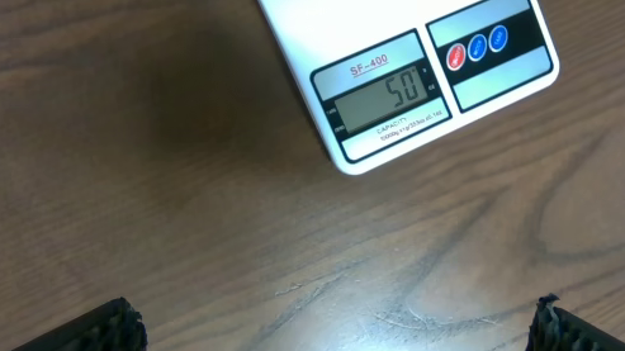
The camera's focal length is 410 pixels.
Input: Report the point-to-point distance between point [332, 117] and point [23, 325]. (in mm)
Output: 200
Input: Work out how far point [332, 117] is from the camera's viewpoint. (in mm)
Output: 226
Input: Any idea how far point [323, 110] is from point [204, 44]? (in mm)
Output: 82
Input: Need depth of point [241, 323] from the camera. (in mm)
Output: 233
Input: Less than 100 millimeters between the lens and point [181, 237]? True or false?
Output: False.
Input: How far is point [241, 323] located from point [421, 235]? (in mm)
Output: 116
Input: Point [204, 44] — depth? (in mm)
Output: 246
